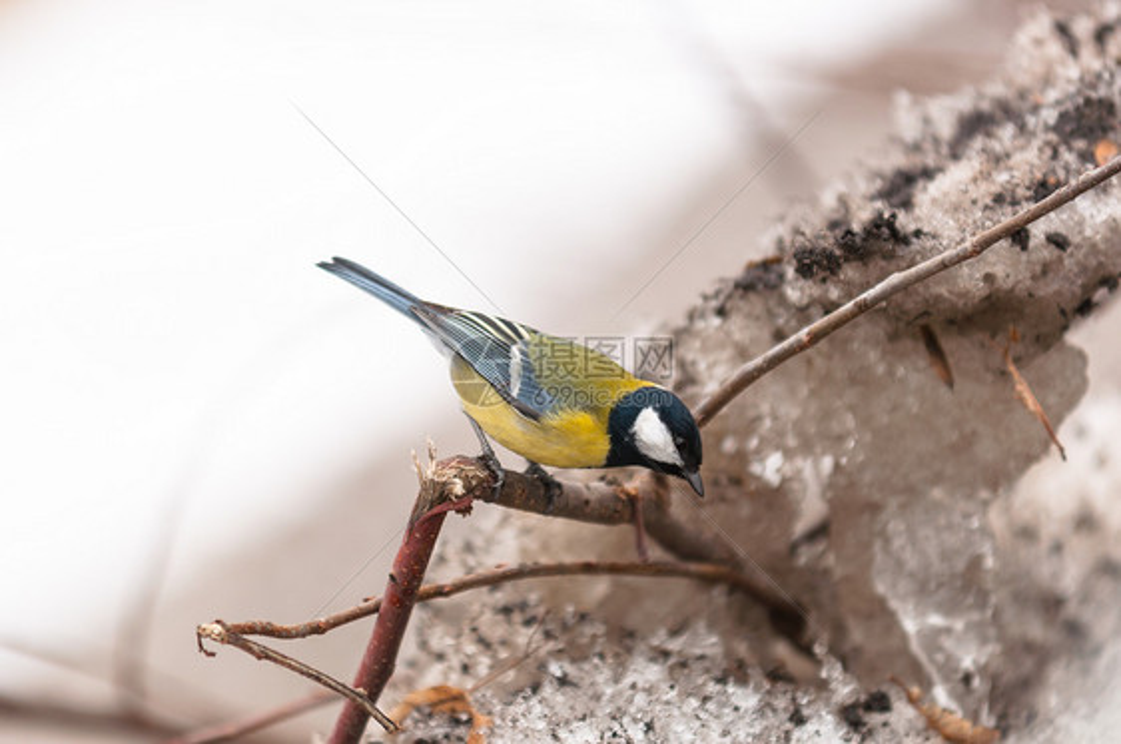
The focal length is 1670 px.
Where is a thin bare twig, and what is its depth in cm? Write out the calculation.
Pixel: (517, 573)
Endpoints: (226, 625), (776, 597)
Size in the image = sqrt((776 - 226)**2 + (625 - 597)**2) = 551 px
Actual size ~ 16.0 cm
Depth = focal length * actual size / size in the image = 1670 * 16.0 / 551 = 48.5 cm
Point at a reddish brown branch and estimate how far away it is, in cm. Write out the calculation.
Pixel: (407, 581)
Endpoints: (342, 743), (459, 457)
Size in the image = sqrt((459 - 342)**2 + (743 - 457)**2) = 309 px
Actual size ~ 7.9 cm
Depth = focal length * actual size / size in the image = 1670 * 7.9 / 309 = 42.7 cm
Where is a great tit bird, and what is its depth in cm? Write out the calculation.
Pixel: (547, 389)
Endpoints: (320, 266), (699, 473)
Size in the image = sqrt((699 - 320)**2 + (473 - 266)**2) = 432 px
Actual size ~ 14.2 cm
Depth = focal length * actual size / size in the image = 1670 * 14.2 / 432 = 54.9 cm
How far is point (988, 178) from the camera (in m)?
0.496
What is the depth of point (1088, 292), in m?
0.482
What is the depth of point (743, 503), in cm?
52.9
